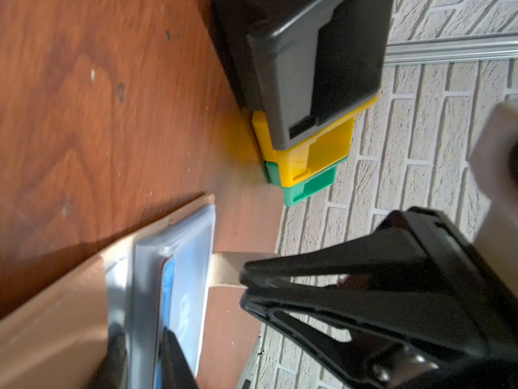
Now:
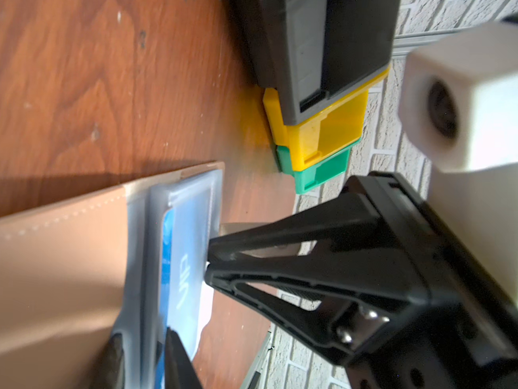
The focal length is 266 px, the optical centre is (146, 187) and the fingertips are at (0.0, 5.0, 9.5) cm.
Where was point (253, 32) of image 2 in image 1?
[242, 61]
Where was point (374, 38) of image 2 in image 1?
[364, 65]
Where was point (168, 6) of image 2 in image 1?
[150, 51]
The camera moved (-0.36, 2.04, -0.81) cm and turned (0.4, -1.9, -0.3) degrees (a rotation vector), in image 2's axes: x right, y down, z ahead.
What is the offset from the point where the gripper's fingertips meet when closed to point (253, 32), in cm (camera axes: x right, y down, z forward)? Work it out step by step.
In image 1: (242, 61)
Lens distortion: small
Corrected for the turn = (242, 61) rotated by (-0.4, 1.9, 0.3) degrees = (252, 62)
Parallax in y = 62 - 32 = 30 px
Pixels from centre = 62 - 187 = -125 px
Depth = (focal length * move down - pixels from centre * move ahead) / parallax = (266 * 2.04 - (-125) * (-0.81)) / 30 = (542.64 - 101.25) / 30 = 441.39 / 30 = 14.7 cm
Right of the camera: about 5.9 cm
Down from the camera: about -8.1 cm
Offset = (right, down, depth) - fingertips = (5.9, -8.1, 14.7) - (0.0, 5.0, 9.5) = (5.9, -13.1, 5.2) cm
Between the fingers? no
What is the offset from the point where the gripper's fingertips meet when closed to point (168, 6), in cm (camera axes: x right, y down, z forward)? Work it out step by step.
In image 1: (150, 51)
Lens distortion: small
Corrected for the turn = (150, 51) rotated by (-0.4, 1.9, 0.3) degrees = (160, 53)
Parallax in y = 53 - 6 = 47 px
Pixels from centre = 53 - 187 = -134 px
Depth = (focal length * move down - pixels from centre * move ahead) / parallax = (266 * 2.04 - (-134) * (-0.81)) / 47 = (542.64 - 108.54) / 47 = 434.1 / 47 = 9.2 cm
Right of the camera: about 0.7 cm
Down from the camera: about -5.9 cm
Offset = (right, down, depth) - fingertips = (0.7, -5.9, 9.2) - (0.0, 5.0, 9.5) = (0.7, -10.9, -0.3) cm
Between the fingers? no
